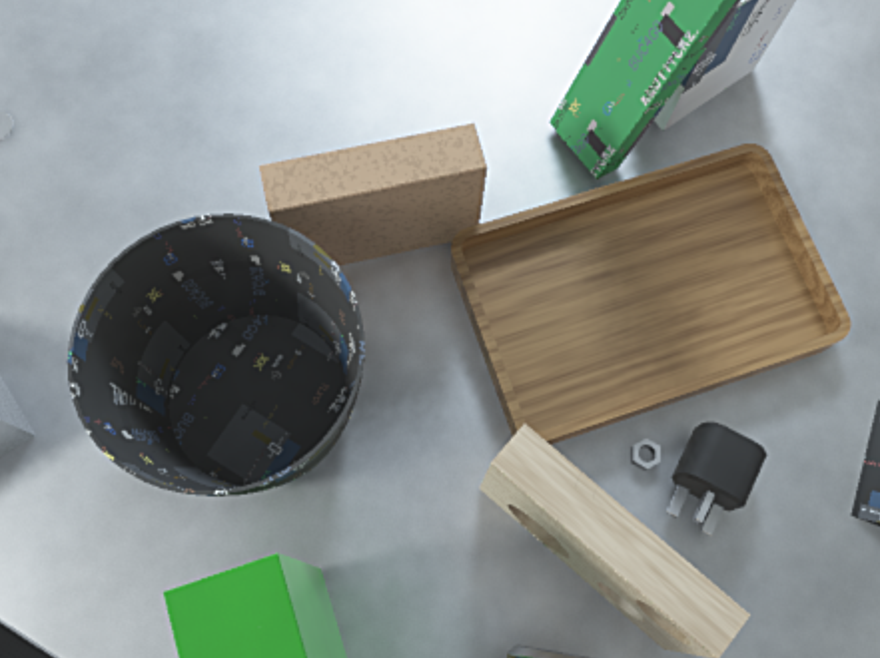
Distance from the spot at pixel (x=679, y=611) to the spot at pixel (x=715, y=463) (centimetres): 10.7
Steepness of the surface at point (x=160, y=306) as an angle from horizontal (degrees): 81
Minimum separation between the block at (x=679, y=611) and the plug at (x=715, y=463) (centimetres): 3.4
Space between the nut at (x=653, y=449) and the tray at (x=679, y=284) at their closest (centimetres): 1.6
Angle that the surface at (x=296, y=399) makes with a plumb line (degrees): 90
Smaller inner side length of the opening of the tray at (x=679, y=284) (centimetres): 12.8
